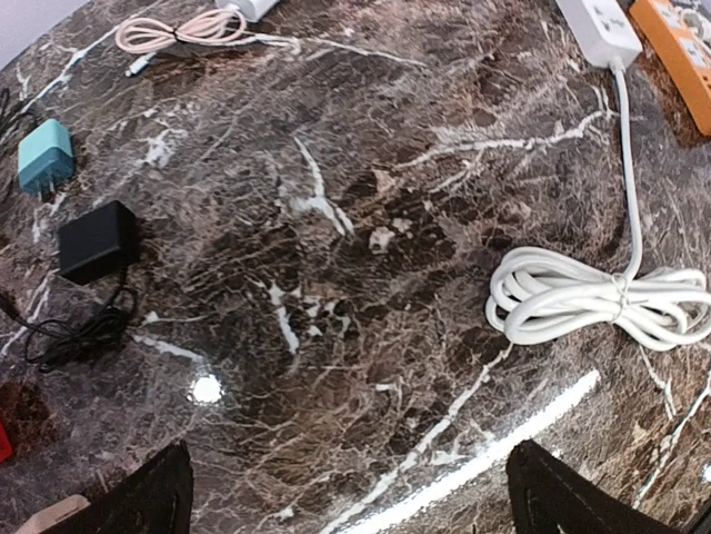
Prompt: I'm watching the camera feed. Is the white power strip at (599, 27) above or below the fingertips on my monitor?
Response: Above

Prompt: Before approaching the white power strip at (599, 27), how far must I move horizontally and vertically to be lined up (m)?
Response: 0.200 m right; 0.176 m up

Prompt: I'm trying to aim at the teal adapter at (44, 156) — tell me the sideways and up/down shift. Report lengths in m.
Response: 0.214 m left; 0.077 m up

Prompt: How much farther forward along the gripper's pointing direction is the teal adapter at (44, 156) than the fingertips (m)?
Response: Approx. 0.152 m

